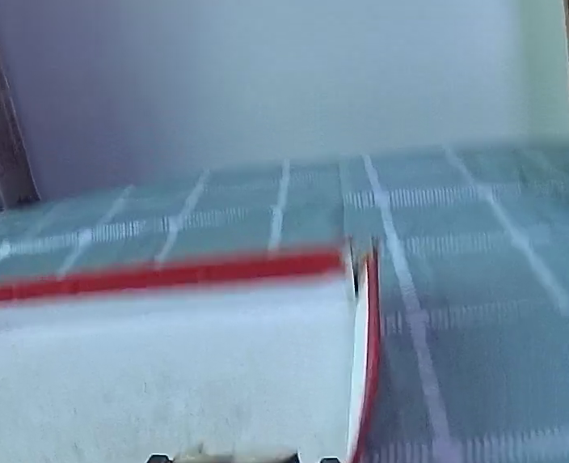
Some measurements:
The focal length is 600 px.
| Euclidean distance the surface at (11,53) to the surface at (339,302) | 50.5 in |
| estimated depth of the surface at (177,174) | 51.9 in |
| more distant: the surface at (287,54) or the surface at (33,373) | The surface at (287,54) |
